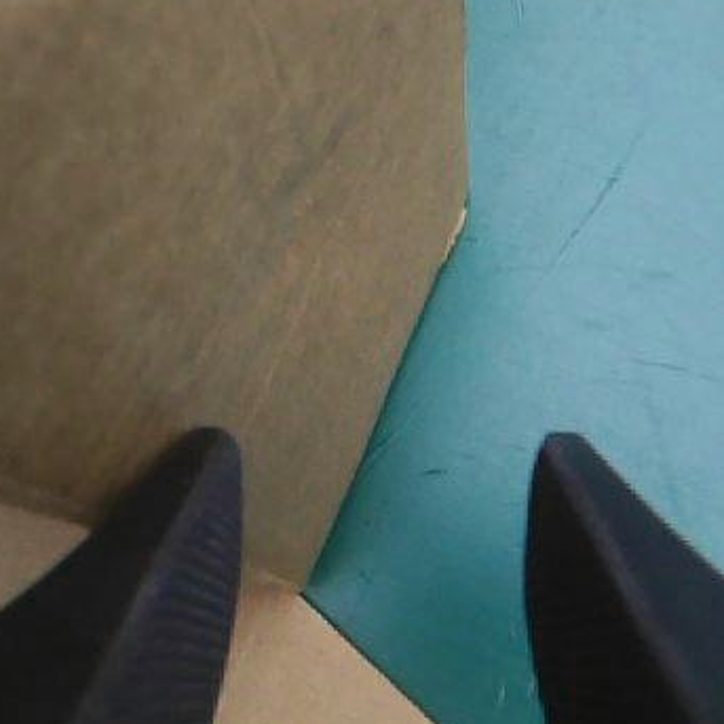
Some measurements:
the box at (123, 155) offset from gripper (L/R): left 2 cm
